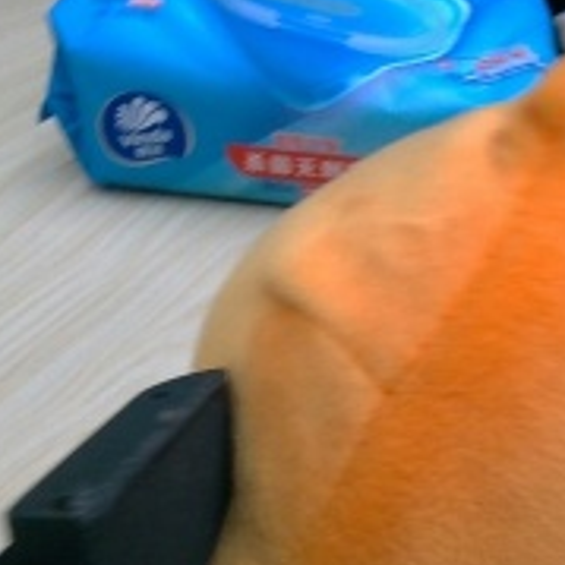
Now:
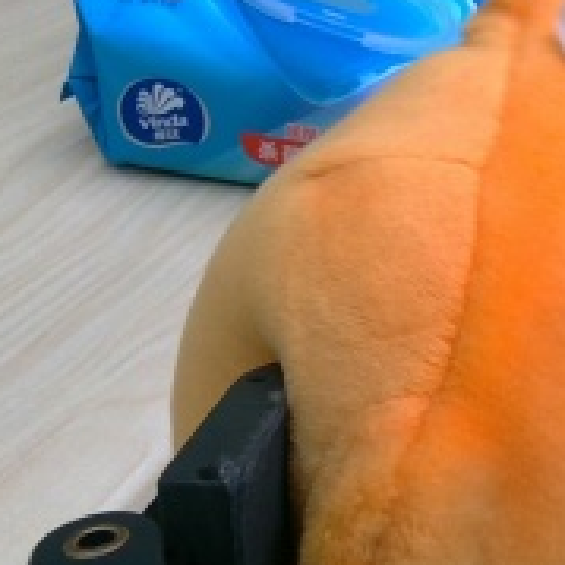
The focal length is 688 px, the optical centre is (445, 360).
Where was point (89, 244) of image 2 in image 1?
[72, 268]
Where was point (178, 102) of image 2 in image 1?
[159, 116]
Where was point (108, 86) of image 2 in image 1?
[88, 104]
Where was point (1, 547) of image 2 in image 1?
out of view
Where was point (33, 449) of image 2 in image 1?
[5, 486]
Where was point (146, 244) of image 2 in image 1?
[131, 265]
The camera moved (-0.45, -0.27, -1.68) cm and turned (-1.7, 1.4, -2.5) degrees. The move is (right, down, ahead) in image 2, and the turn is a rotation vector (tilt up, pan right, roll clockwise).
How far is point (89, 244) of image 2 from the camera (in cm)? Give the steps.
Same point in image 1: (72, 268)
Lens distortion: small
With the camera's turn undone = (72, 268) rotated by (1.7, -1.4, 2.5) degrees = (53, 229)
Shift in x = 53 - 89 = -36 px
Pixels from centre = 53 - 445 = -392 px
Depth = (focal length * move right - pixels from centre * move ahead) / shift = (688 * (-0.45) - (-392) * (-1.68)) / (-36) = (-309.6 - 658.56) / (-36) = -968.16 / (-36) = 26.9 cm
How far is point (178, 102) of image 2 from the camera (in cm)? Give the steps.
Same point in image 1: (159, 116)
Lens distortion: small
With the camera's turn undone = (159, 116) rotated by (1.7, -1.4, 2.5) degrees = (147, 77)
Shift in x = 147 - 178 = -31 px
Pixels from centre = 147 - 445 = -298 px
Depth = (focal length * move right - pixels from centre * move ahead) / shift = (688 * (-0.45) - (-298) * (-1.68)) / (-31) = (-309.6 - 500.64) / (-31) = -810.24 / (-31) = 26.1 cm
